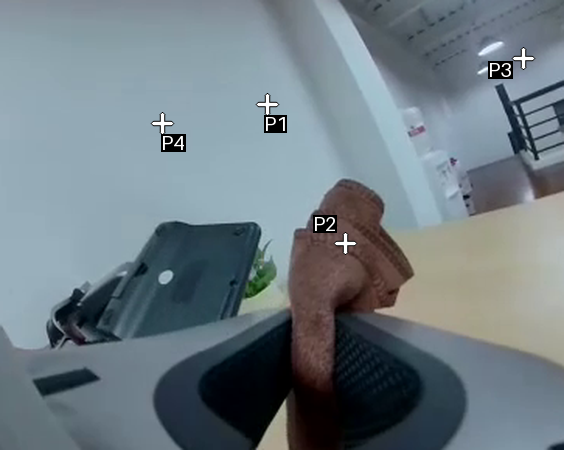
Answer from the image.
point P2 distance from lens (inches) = 4.0
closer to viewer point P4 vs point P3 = point P4
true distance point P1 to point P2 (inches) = 44.7
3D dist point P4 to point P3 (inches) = 227.2
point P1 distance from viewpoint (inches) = 41.8
